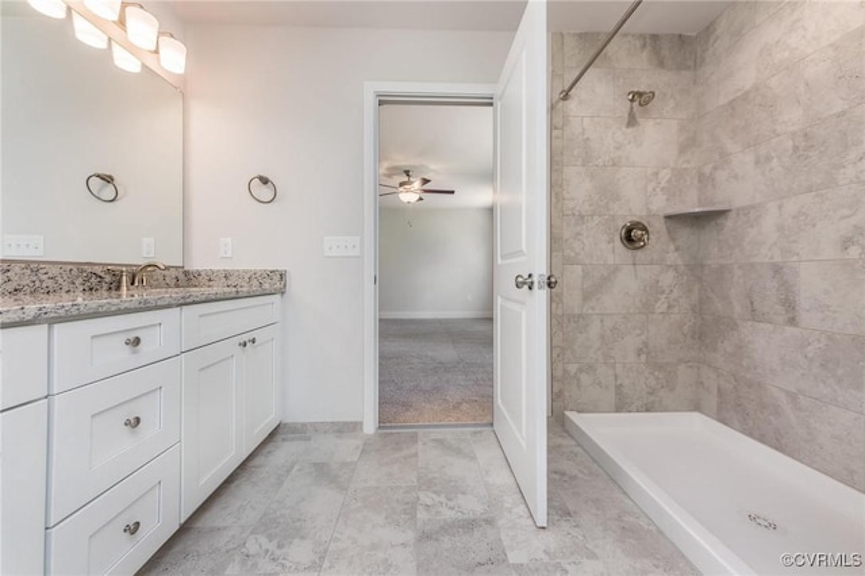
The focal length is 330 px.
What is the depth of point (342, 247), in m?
1.924
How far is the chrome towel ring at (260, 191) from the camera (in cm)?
188.2
